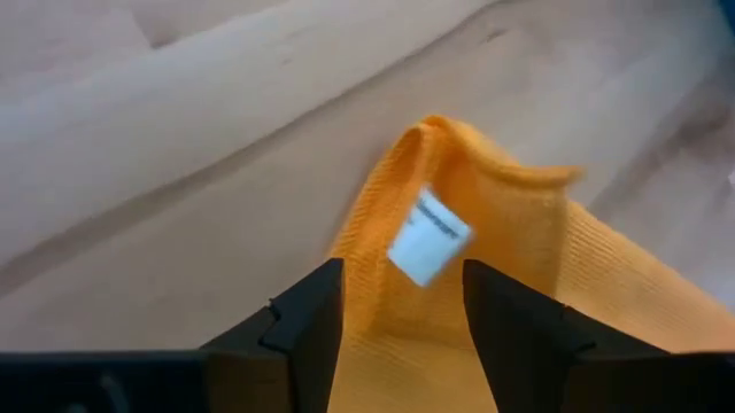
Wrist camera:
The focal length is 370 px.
is point x=455, y=334 nearer to camera compared to point x=717, y=95
Return a boolean. -> true
Depth comparison between point x=383, y=126 and point x=541, y=182: which is farther? Use a full sentence. -> In this photo, of point x=383, y=126 and point x=541, y=182, the more distant one is point x=383, y=126.
camera to point x=554, y=364 distance pls
Report lengths in m. Use a full sentence. -> The z-distance from the camera to point x=554, y=364 is 0.062 m.
